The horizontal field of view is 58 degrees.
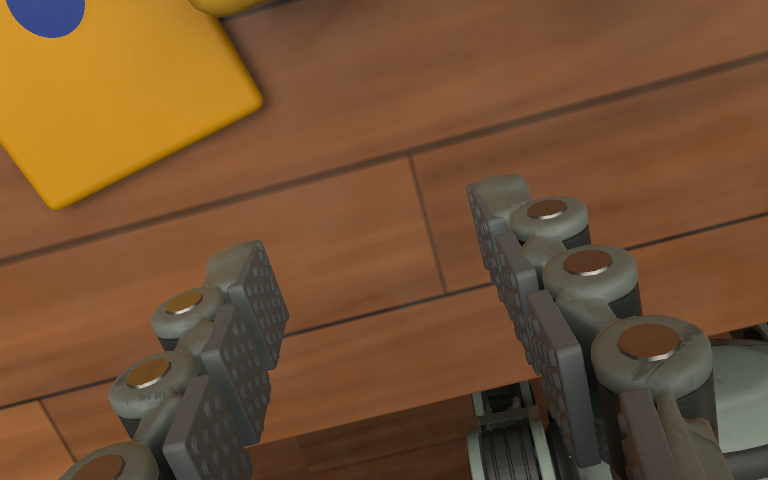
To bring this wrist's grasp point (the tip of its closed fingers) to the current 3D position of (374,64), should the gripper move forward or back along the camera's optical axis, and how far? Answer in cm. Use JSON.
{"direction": "forward", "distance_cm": 19.7}

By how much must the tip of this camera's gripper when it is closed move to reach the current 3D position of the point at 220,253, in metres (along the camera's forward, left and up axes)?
(0.010, 0.036, 0.007)

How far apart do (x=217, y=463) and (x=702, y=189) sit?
1.136ft

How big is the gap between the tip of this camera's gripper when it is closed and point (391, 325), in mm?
263

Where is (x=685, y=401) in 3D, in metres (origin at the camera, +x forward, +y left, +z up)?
(0.085, -0.037, -0.020)

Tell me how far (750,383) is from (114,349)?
49.4cm

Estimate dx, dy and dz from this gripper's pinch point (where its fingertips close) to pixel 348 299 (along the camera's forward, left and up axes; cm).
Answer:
(25.2, 1.9, -2.4)

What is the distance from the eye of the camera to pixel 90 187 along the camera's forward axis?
14.00 inches

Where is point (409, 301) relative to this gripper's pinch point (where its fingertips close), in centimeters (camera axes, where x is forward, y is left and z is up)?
(25.4, -1.7, -2.6)

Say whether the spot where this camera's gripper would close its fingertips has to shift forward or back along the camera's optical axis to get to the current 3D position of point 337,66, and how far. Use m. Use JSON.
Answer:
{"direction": "forward", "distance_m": 0.197}

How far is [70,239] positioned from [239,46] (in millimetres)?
145

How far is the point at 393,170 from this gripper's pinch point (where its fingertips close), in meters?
0.23

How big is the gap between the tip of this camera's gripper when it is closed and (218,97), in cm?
22.1

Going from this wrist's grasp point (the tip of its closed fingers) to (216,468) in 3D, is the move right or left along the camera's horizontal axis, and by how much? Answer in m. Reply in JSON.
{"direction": "left", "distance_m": 0.025}

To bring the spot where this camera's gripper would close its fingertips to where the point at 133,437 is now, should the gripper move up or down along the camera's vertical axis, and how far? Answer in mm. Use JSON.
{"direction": "down", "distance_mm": 20}

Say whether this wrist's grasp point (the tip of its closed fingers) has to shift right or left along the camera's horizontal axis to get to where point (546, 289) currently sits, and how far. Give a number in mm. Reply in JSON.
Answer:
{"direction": "right", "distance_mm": 28}

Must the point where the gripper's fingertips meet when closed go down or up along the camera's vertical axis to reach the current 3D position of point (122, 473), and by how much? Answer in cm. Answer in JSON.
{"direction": "down", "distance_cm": 2.2}

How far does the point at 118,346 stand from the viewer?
409mm

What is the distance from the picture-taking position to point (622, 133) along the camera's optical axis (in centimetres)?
36.6

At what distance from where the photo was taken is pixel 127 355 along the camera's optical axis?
411 mm
